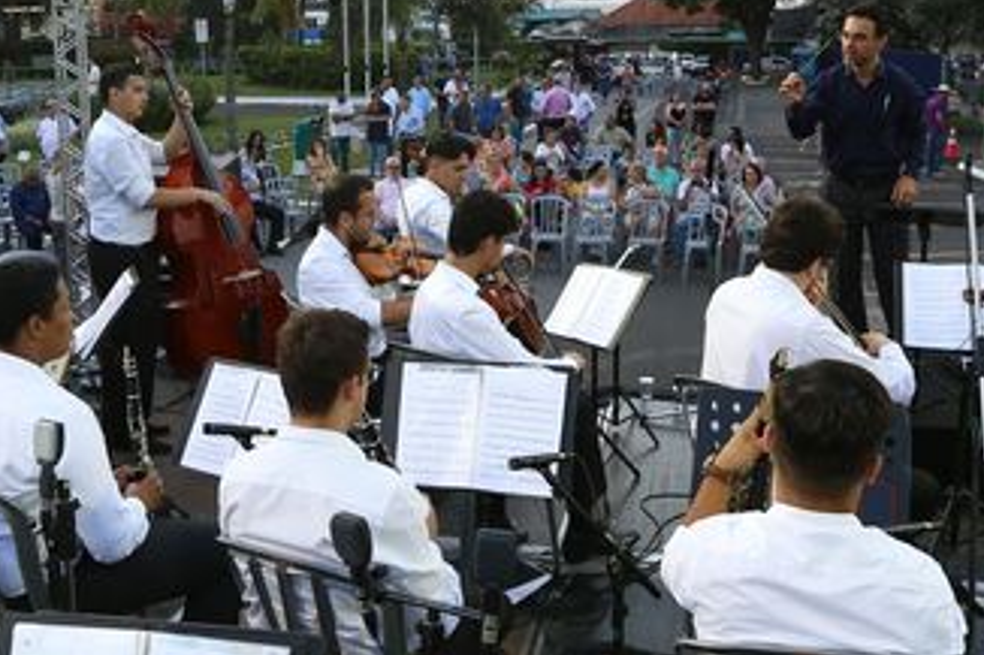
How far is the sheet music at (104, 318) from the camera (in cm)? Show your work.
Endpoints: (133, 269), (72, 357)
Physical size ≈ 44.1 cm
Size in the image = √((133 − 72)² + (357 − 269)²) = 107 px
Focal length ≈ 1250 px
Depth = focal length × physical size ÷ size in the image = 1250 × 44.1 ÷ 107 = 515.2 cm
